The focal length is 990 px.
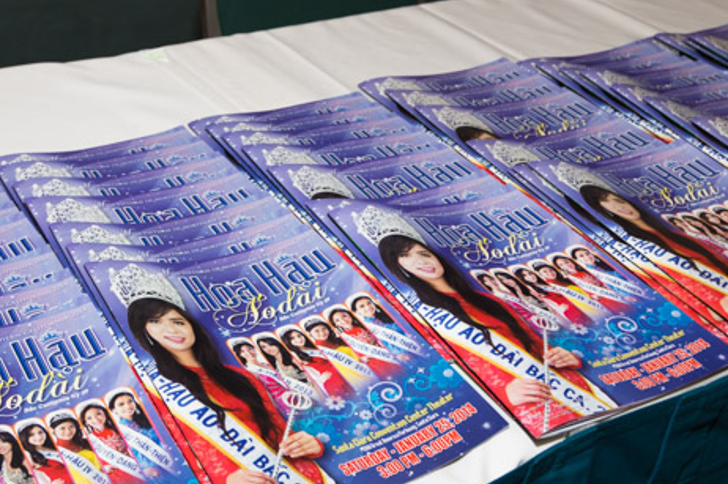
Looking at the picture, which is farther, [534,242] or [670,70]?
[670,70]

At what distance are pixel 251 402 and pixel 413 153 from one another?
37cm

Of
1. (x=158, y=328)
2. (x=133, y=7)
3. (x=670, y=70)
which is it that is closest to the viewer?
(x=158, y=328)

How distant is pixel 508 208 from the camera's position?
0.82 metres

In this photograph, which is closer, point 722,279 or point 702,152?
point 722,279

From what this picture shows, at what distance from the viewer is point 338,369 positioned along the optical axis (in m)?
0.63

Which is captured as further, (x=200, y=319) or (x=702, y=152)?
(x=702, y=152)

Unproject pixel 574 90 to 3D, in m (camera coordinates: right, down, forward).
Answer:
(0.22, -0.16, 1.07)

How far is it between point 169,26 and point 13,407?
1742 millimetres

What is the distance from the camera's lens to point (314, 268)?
71 cm

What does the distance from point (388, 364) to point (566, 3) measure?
84 cm

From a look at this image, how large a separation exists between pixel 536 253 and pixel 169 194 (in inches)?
11.6

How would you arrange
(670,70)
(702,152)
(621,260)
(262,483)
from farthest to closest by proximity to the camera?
(670,70), (702,152), (621,260), (262,483)

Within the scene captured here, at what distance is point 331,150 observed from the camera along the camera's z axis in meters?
0.89

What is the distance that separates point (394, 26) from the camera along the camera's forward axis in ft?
4.01

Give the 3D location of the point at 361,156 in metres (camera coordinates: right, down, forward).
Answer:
(0.00, -0.07, 0.88)

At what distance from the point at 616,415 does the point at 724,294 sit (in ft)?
0.55

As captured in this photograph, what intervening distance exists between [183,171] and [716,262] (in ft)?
1.41

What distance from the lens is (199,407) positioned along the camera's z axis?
1.92 ft

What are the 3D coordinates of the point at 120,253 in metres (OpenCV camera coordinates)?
(-0.18, 0.01, 0.70)

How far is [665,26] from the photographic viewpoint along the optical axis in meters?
1.29

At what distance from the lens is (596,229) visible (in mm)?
809

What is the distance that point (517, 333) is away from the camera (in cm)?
67
